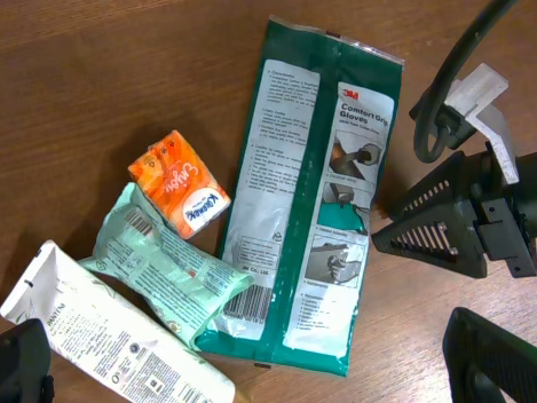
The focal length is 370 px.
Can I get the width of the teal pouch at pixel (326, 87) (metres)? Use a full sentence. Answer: The true width of the teal pouch at pixel (326, 87) is 0.120 m.
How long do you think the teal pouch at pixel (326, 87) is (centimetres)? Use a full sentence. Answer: In the real world, the longest dimension of the teal pouch at pixel (326, 87) is about 30.2 cm.
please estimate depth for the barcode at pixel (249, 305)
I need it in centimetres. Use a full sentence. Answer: The z-distance from the camera to the barcode at pixel (249, 305) is 31.7 cm.
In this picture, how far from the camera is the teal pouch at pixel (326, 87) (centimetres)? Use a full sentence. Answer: The distance from the camera to the teal pouch at pixel (326, 87) is 33.6 cm.
